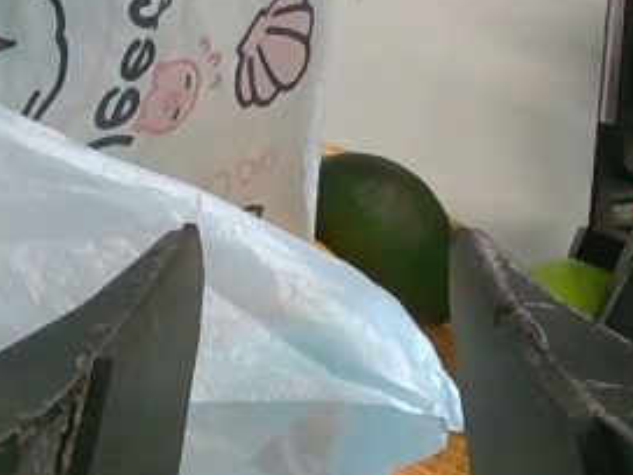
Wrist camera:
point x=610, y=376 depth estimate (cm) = 9
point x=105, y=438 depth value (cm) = 9
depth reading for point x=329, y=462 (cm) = 20
